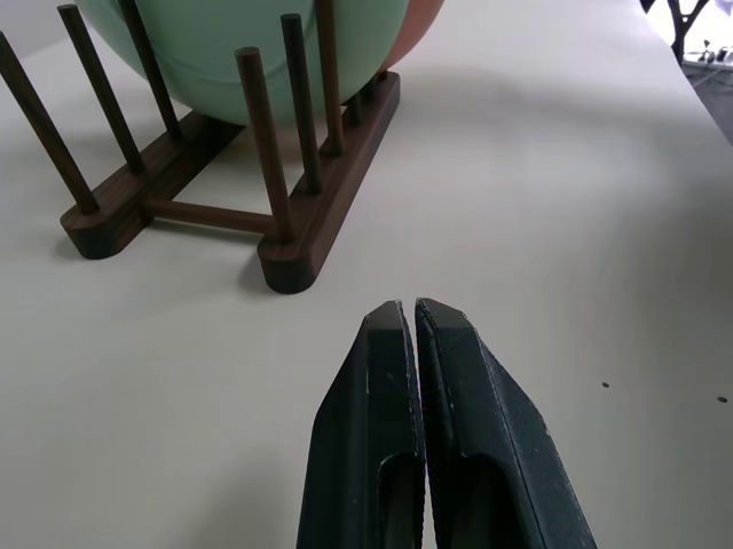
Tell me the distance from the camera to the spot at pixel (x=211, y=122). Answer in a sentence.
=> It's 29.7 cm away.
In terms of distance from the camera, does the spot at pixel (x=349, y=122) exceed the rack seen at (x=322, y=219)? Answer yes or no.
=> Yes
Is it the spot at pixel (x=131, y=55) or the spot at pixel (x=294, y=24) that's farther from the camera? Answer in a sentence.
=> The spot at pixel (x=131, y=55), it's more distant.
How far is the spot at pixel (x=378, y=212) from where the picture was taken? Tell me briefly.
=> Close to 24.4 cm.
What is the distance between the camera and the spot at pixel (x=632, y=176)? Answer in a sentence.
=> I'd say 25.9 cm.
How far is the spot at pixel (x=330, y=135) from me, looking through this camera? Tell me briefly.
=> 24.6 cm, roughly.
